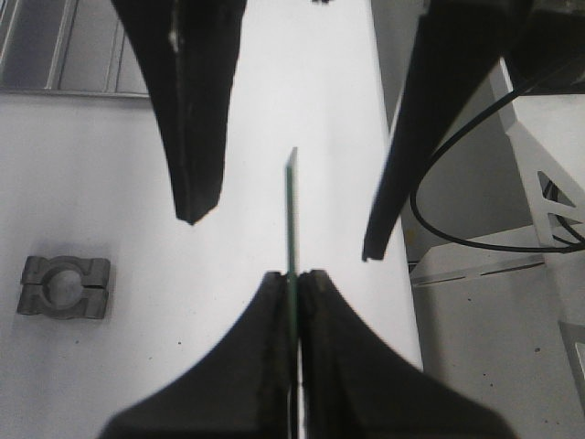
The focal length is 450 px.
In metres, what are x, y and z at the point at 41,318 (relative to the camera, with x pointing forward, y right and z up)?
(0.294, -0.164, -0.078)

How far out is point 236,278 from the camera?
31.9cm

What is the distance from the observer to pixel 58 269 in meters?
0.30

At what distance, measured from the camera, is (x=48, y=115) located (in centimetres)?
35.0

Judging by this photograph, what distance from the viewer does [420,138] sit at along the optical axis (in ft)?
0.36

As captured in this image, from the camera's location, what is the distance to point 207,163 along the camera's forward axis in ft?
0.42

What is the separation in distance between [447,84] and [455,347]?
2.275 feet

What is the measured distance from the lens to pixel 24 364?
0.28 m

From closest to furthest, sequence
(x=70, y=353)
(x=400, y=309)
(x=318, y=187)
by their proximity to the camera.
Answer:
(x=70, y=353)
(x=400, y=309)
(x=318, y=187)

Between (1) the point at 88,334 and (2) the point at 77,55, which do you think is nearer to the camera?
(1) the point at 88,334

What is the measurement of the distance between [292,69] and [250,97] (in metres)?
0.05

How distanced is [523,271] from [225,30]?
24.99 inches

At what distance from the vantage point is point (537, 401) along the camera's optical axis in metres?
0.56

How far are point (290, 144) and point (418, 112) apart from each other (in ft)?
0.86

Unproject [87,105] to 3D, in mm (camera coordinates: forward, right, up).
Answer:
(357, -163, 74)

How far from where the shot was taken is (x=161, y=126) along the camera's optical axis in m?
0.12

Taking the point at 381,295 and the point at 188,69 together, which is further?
the point at 381,295

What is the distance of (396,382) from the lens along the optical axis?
2.60 inches

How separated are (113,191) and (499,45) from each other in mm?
298

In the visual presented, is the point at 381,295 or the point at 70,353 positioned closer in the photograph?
the point at 70,353

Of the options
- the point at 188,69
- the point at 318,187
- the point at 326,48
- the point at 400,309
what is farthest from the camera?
the point at 326,48

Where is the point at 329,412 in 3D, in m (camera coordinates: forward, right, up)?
(0.071, 0.006, -0.034)

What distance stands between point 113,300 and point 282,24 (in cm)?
27.7
